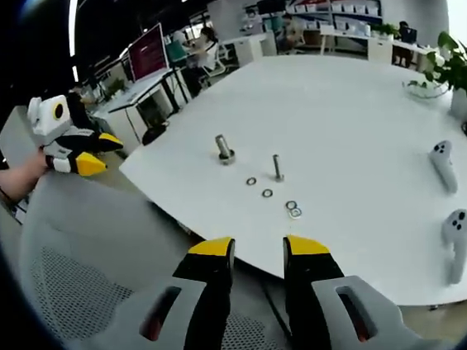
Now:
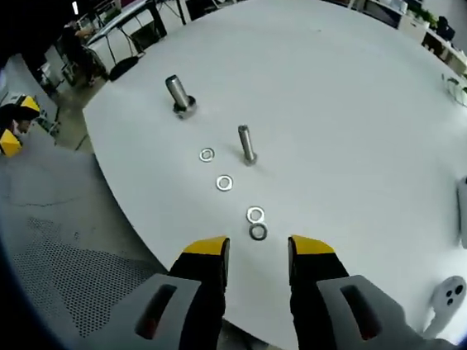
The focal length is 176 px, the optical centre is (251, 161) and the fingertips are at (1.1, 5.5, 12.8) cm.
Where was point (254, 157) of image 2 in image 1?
[283, 176]
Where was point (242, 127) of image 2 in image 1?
[275, 155]
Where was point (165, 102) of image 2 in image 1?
[209, 155]
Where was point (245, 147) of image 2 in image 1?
[277, 170]
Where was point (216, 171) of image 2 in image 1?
[260, 188]
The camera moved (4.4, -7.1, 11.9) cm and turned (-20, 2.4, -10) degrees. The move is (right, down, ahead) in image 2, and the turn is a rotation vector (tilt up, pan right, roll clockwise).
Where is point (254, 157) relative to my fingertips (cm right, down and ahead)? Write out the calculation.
Match in image 1: (283, 176)
Lens distortion: small
Without the rotation = (283, 176) rotated by (20, -2.4, 10) degrees = (278, 119)
Parallax in y = 119 − 157 = -38 px
Pixels from centre = 119 − 161 = -42 px
Depth = (focal length × move down − pixels from centre × move ahead) ÷ parallax = (176 × (-7.1) − (-42) × 11.9) ÷ (-38) = (-1249.6 − (-499.8)) ÷ (-38) = -749.8 ÷ (-38) = 19.7 cm
Right of the camera = (x − centre x) × depth ÷ focal length = (254 − 251) × 19.7 ÷ 176 = 0.3 cm
Down from the camera = (y − centre y) × depth ÷ focal length = (157 − 161) × 19.7 ÷ 176 = -0.4 cm
Offset = (right, down, depth) − fingertips = (0.3, -0.4, 19.7) − (1.1, 5.5, 12.8) = (-0.8, -5.9, 6.9) cm
Would closing now pinch that exact spot? no
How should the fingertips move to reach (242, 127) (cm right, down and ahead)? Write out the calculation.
Match in image 1: (275, 155)
Lens distortion: small
Without the rotation = (275, 155) rotated by (20, -2.4, 10) degrees = (275, 95)
Parallax in x = 275 − 242 = 33 px
Pixels from centre = 275 − 251 = 24 px
Depth = (focal length × move right − pixels from centre × move ahead) ÷ parallax = (176 × 4.4 − 24 × 11.9) ÷ 33 = (774.4 − 285.6) ÷ 33 = 488.8 ÷ 33 = 14.8 cm
Right of the camera = (x − centre x) × depth ÷ focal length = (242 − 251) × 14.8 ÷ 176 = -0.8 cm
Down from the camera = (y − centre y) × depth ÷ focal length = (127 − 161) × 14.8 ÷ 176 = -2.9 cm
Offset = (right, down, depth) − fingertips = (-0.8, -2.9, 14.8) − (1.1, 5.5, 12.8) = (-1.9, -8.4, 2.0) cm
Would closing now pinch that exact spot? no
